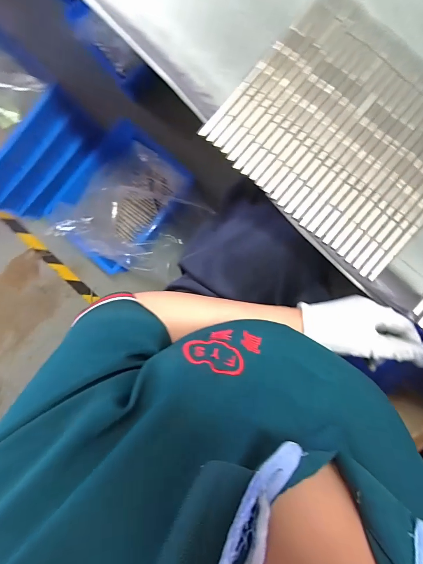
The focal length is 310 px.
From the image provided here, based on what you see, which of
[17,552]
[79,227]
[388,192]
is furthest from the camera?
[79,227]

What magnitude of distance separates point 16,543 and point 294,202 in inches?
12.19

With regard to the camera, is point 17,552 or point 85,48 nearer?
point 17,552

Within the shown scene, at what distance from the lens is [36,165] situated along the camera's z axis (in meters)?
0.93

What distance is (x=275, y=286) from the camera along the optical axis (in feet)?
1.32

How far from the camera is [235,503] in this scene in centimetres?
14.6

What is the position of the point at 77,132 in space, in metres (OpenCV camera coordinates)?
(-0.413, -0.465, 0.968)

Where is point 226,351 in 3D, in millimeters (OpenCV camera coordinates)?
(12, 53, 240)

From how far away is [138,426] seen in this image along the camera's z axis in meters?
0.17

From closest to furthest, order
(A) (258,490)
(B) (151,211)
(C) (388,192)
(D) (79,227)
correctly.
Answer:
1. (A) (258,490)
2. (C) (388,192)
3. (D) (79,227)
4. (B) (151,211)

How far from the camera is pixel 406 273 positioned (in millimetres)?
315

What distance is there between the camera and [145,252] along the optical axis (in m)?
0.96

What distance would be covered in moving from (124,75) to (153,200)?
1.329 ft

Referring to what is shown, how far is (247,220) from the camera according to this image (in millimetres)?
410

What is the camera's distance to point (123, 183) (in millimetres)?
1005

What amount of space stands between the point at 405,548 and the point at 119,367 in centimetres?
19.3

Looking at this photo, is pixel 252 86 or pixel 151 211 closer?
pixel 252 86

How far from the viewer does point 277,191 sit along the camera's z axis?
0.32 meters

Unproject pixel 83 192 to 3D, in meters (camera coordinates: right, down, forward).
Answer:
(-0.413, -0.295, 1.018)

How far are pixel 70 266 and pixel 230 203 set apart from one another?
2.759ft

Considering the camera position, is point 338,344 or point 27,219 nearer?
point 338,344

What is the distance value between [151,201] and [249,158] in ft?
2.60

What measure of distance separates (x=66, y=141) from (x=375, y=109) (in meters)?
0.91
